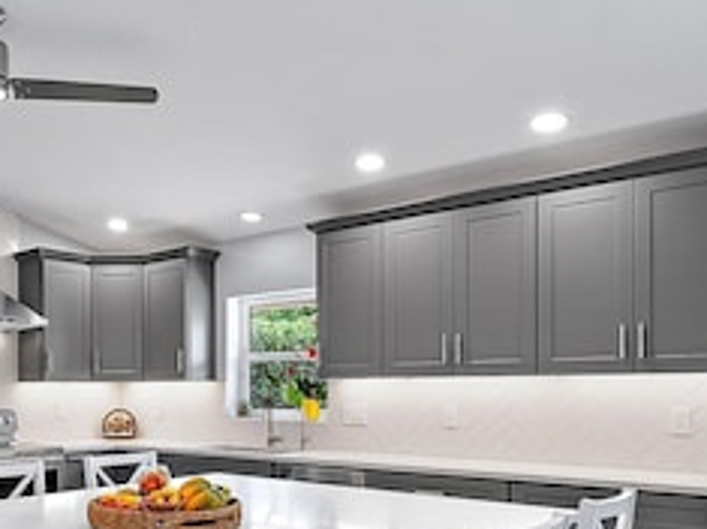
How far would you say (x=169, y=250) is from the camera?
230 inches

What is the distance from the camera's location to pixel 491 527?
2528mm

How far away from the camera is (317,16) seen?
3.41m

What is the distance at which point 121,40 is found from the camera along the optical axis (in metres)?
3.58

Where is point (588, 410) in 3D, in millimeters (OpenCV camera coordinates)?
(1153, 798, 4629)

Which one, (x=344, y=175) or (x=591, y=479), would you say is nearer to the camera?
(x=591, y=479)

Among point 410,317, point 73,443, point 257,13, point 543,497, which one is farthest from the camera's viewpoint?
point 73,443

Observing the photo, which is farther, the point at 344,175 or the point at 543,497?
the point at 344,175

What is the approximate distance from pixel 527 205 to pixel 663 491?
155 centimetres

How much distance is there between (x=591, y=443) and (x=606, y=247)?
103cm

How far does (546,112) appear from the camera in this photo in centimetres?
414

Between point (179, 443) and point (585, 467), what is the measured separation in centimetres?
285

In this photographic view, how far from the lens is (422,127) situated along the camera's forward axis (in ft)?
14.1

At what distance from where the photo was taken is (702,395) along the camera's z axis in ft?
14.3

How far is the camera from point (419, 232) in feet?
15.9

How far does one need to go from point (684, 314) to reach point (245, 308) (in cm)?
287

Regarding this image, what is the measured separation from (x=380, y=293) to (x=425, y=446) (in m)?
0.97

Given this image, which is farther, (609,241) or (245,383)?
(245,383)

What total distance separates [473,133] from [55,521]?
2853 mm

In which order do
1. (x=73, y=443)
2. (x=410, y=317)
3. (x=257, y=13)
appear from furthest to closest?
(x=73, y=443) → (x=410, y=317) → (x=257, y=13)

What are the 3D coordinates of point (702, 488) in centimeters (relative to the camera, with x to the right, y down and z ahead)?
(135, 95, 368)

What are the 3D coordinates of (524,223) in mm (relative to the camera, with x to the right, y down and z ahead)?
(791, -163, 4566)

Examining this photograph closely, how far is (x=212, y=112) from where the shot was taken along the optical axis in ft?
13.7
